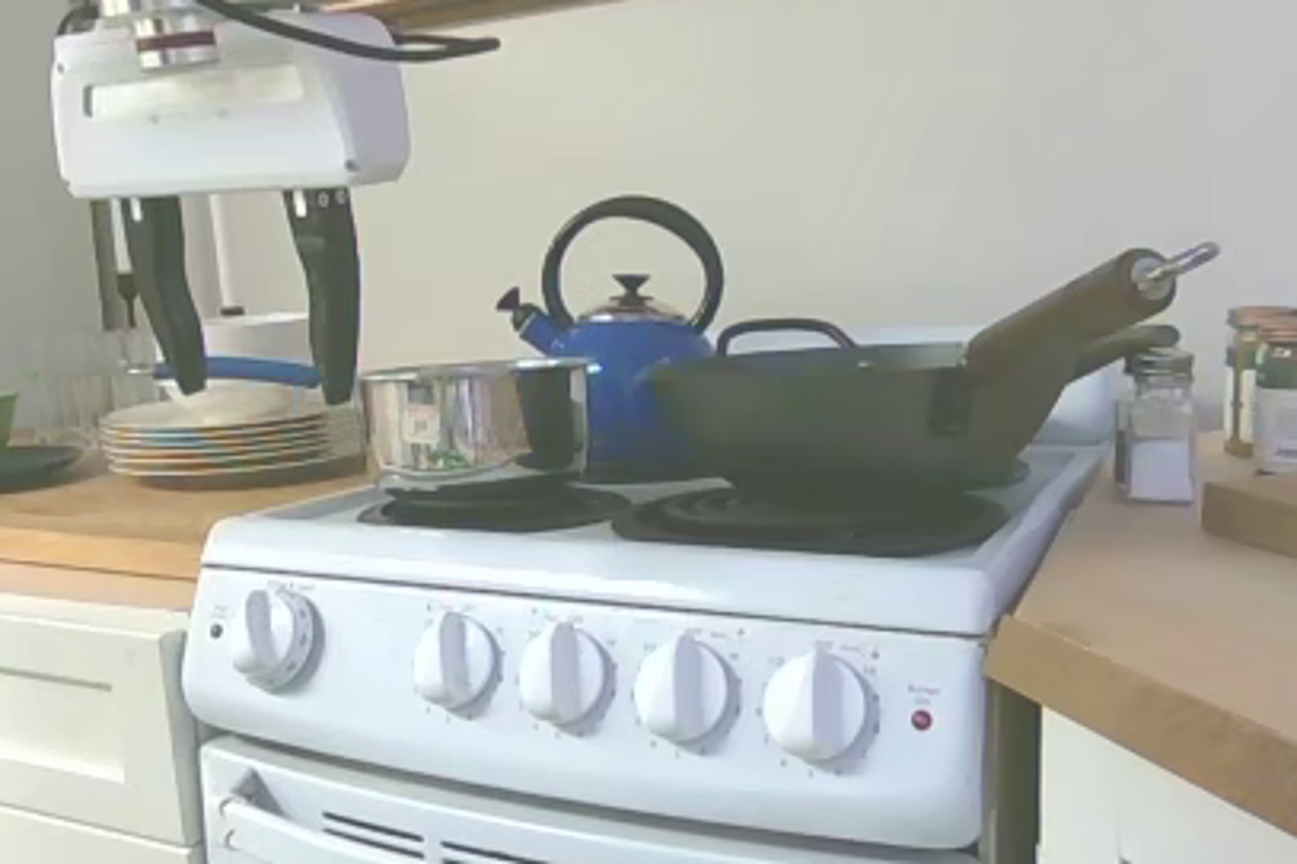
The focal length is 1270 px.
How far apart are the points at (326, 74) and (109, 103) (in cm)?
14.6
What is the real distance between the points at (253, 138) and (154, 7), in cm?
6.6
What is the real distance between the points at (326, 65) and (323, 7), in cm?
2.6
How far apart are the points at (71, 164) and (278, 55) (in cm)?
15.0
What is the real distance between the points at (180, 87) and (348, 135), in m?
0.10
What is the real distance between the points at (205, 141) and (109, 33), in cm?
8.9
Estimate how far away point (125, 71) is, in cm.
59.1
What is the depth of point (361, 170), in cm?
53.9
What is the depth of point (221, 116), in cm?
56.6
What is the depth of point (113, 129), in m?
0.60
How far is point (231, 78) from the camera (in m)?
0.56
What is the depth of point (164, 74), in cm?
58.2
